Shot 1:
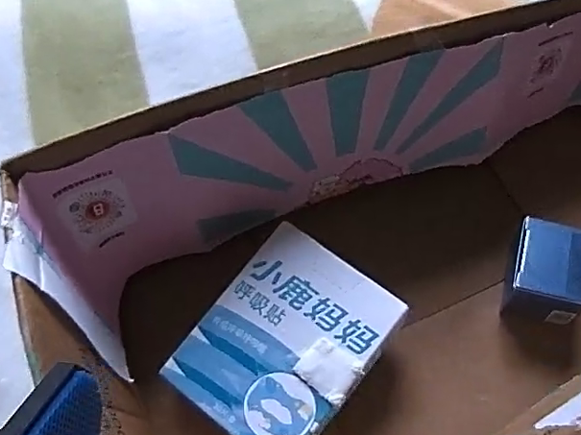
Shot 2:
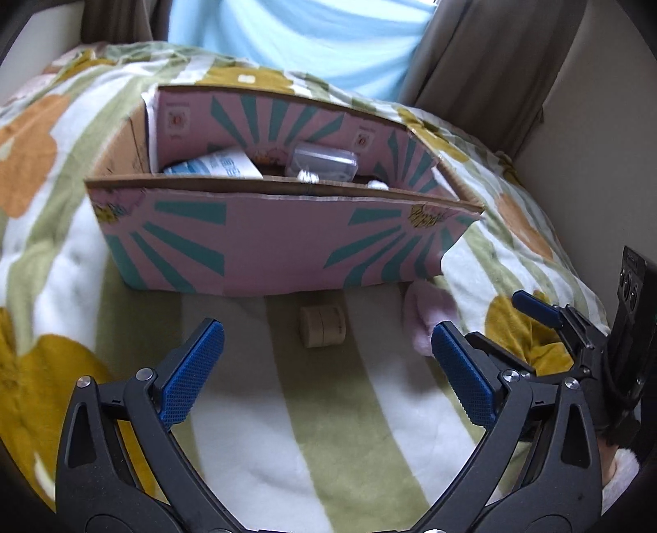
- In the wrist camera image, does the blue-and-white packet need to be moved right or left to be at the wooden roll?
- Right
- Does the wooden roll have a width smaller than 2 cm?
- Nope
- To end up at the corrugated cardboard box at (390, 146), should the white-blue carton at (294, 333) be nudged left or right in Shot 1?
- Right
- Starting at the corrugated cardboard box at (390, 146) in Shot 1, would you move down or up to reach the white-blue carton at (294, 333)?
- Down
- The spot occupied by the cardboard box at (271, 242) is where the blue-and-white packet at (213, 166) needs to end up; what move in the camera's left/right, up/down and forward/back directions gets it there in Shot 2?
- 7.3 cm to the right, 7.5 cm down, 5.8 cm back
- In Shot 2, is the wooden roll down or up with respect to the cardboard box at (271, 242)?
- Down
